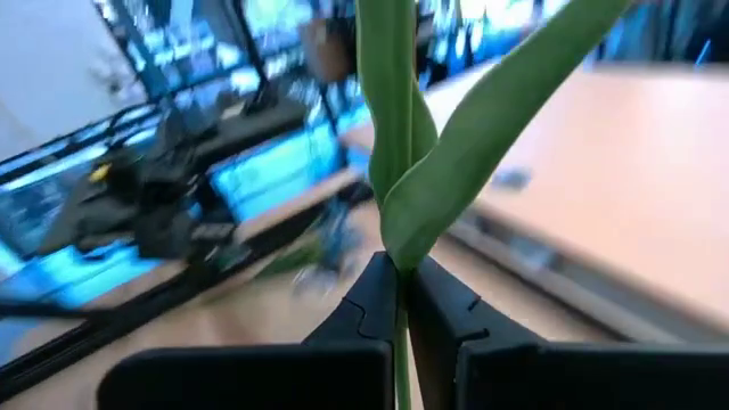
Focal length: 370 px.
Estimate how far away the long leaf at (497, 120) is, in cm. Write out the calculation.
Actual size ~ 1.6 cm
Edges: (466, 95), (516, 136)
Size in the image = sqrt((516 - 466)**2 + (136 - 95)**2) = 65 px
Distance from the camera = focal length * actual size / size in the image = 370 * 1.6 / 65 = 9.1 cm
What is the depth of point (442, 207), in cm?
9.6
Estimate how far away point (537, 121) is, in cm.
94.3
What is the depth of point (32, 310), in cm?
56.0
